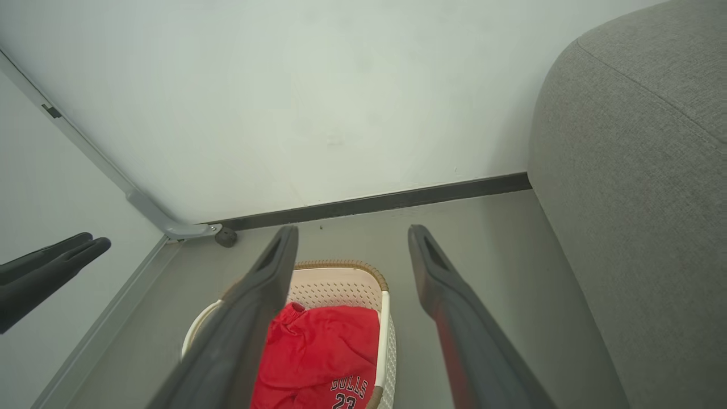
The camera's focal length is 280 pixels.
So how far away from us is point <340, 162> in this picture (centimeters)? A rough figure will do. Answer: 62 centimeters
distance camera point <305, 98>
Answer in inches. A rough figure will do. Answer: 21 inches
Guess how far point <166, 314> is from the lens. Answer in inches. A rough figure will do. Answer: 27 inches
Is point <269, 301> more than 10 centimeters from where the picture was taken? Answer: no
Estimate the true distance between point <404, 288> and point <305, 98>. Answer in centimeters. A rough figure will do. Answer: 41 centimeters
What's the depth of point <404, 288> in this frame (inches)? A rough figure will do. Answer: 21 inches
